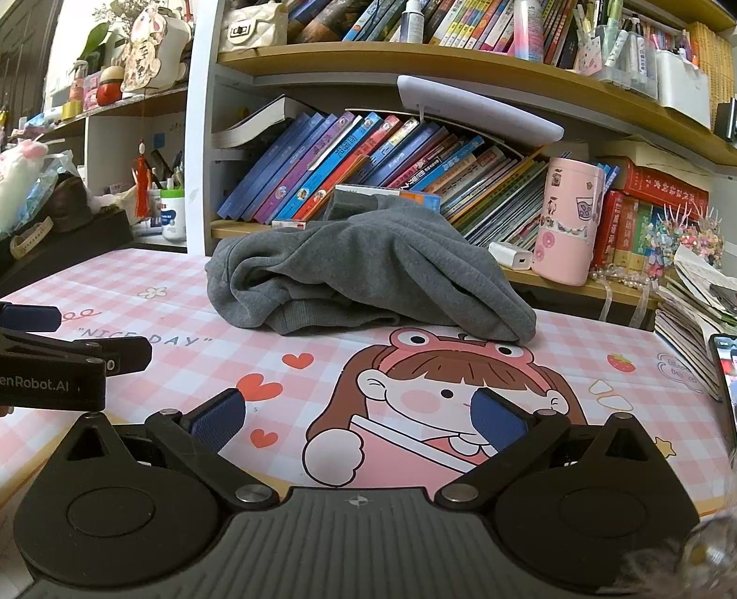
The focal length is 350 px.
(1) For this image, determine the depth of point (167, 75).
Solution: approximately 16.8 inches
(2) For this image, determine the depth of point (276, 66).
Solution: approximately 18.2 inches
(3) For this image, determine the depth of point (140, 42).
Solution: approximately 15.4 inches
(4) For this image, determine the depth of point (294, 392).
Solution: approximately 9.2 inches
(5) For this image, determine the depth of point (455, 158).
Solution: approximately 18.2 inches
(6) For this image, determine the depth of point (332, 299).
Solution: approximately 12.4 inches
